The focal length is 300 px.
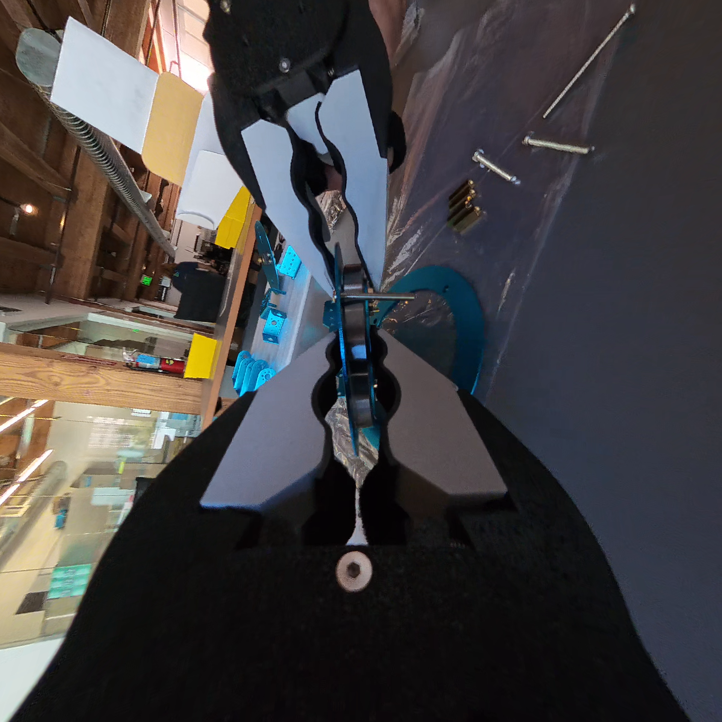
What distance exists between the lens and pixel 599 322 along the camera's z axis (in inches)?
4.13

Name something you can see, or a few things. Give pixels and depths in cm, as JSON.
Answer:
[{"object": "thin steel pin", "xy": [377, 296], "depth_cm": 12.8}, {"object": "ribbed metal duct", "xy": [97, 144], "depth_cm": 413.4}]

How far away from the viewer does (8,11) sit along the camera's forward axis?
9.977 feet

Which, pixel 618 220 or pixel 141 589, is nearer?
pixel 141 589

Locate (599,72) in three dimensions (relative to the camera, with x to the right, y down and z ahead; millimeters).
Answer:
(96, -116, 122)

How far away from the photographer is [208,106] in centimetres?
75.3

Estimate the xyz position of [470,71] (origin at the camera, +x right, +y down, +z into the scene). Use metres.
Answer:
(0.070, -0.186, 0.194)

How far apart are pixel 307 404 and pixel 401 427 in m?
0.03

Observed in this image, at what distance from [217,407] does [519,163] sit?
2028 millimetres

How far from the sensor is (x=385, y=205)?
0.15 meters

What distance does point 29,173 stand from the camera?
4.08m

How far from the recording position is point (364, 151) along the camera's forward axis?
0.15m

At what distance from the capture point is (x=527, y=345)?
0.411 ft

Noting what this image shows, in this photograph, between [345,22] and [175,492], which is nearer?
[175,492]

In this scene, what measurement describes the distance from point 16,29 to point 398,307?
5957mm

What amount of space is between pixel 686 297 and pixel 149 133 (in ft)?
4.73

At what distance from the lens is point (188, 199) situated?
24.82 inches

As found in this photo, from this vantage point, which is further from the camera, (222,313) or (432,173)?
(222,313)
